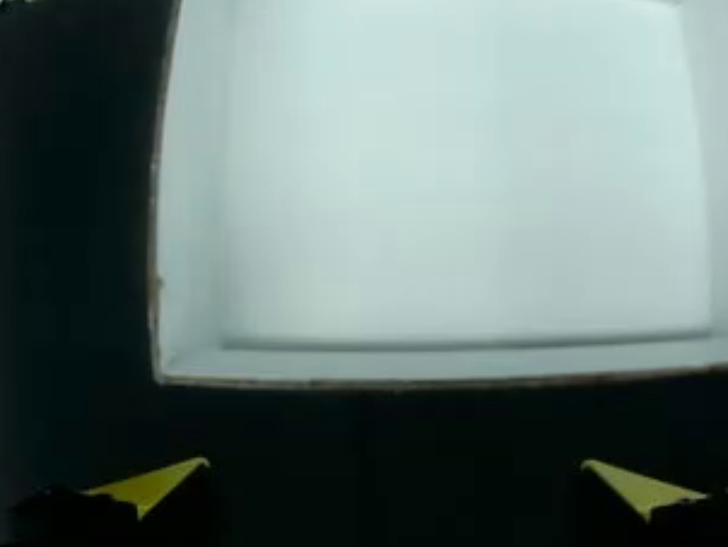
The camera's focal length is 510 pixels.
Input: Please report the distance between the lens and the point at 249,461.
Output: roughly 35.3 cm
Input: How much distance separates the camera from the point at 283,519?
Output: roughly 35.1 cm
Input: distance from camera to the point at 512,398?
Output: roughly 34.0 cm
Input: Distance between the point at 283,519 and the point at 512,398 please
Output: roughly 19.3 cm
